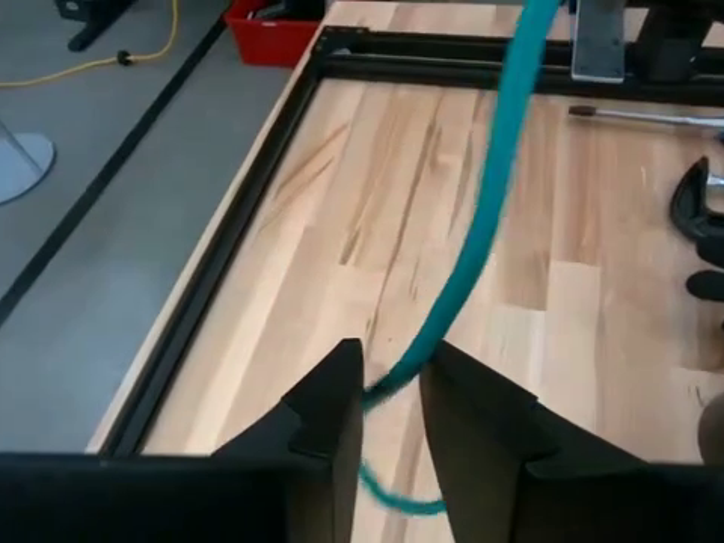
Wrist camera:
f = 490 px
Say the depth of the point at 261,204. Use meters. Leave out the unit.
0.484
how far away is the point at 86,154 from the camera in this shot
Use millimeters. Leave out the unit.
1808
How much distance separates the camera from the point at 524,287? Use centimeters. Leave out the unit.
40.8
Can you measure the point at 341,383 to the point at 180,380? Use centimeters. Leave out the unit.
33.9
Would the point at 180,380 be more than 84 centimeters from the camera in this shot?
no
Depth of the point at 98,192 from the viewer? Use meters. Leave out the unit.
1.686
